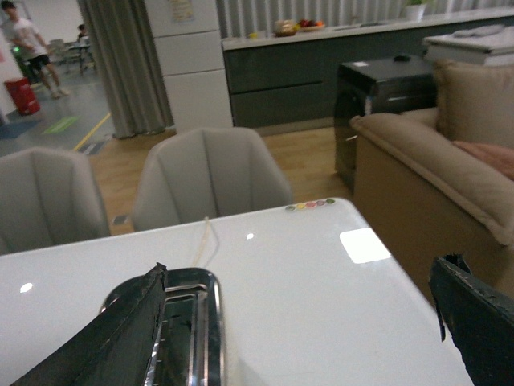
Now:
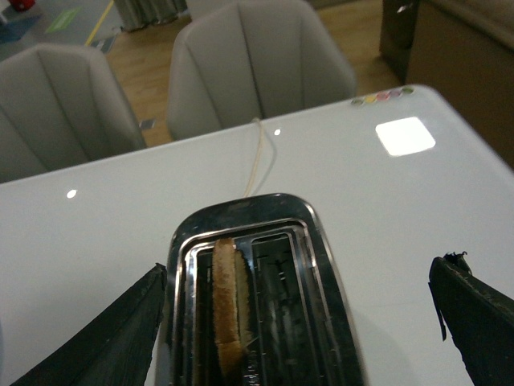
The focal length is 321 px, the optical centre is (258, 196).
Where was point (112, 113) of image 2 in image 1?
[84, 206]
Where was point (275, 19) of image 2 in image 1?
[230, 142]
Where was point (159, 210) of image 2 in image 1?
[108, 290]
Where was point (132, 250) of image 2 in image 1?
[75, 325]
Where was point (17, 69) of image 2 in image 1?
[10, 165]
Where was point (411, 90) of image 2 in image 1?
[333, 201]
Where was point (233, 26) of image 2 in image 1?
[197, 145]
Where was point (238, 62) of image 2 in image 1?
[199, 172]
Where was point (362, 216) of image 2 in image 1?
[280, 300]
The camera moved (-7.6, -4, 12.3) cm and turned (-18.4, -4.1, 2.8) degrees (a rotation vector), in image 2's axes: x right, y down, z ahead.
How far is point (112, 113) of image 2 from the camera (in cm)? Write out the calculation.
In image 1: (84, 206)
Lens distortion: small
With the camera's turn undone = (84, 206) rotated by (18.4, 4.1, -2.8) degrees = (105, 110)
Parallax in x = 105 - 112 = -7 px, too small to triangulate
Depth by eye ≈ 80.1 cm
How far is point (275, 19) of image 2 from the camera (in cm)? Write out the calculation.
In image 1: (230, 142)
Lens distortion: small
With the camera's turn undone = (230, 142) rotated by (18.4, 4.1, -2.8) degrees = (246, 27)
Parallax in x = 246 - 275 = -29 px
Pixels from centre = 246 - 258 = -12 px
Depth = (focal length × move right - pixels from centre × move ahead) / parallax = (321 × (-7.6) - (-12) × 12.3) / (-29) = (-2439.6 - (-147.6)) / (-29) = -2292 / (-29) = 79.0 cm
